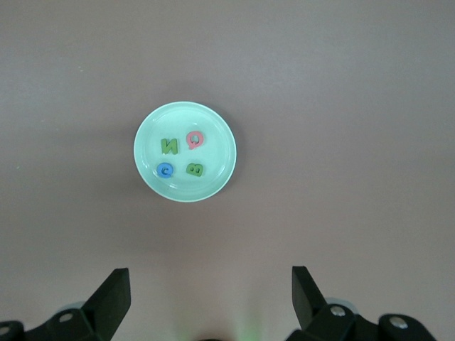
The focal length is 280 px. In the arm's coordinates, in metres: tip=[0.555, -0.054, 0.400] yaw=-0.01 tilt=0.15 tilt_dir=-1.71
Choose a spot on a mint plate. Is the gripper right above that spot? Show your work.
Mint plate: at (185, 117)
Going straight down, the gripper lands at: (225, 149)
Error right in the image ≈ -0.078 m
Error up in the image ≈ 0.063 m
Image right, in the arm's axes = (cos(yaw), sin(yaw)) = (cos(-0.01), sin(-0.01)) = (1.000, -0.010)
Image up, in the arm's axes = (-sin(yaw), cos(yaw)) = (0.010, 1.000)
Move = error right · image right + error up · image up = -0.078 · (1.000, -0.010) + 0.063 · (0.010, 1.000) = (-0.077, 0.064) m
New position = tip + move = (0.555, -0.054) + (-0.077, 0.064) = (0.478, 0.010) m
Distance to move = √((-0.077)² + 0.064²) = 0.100 m
Lined up (within 0.02 m)? 0.100 ≥ 0.02, so no
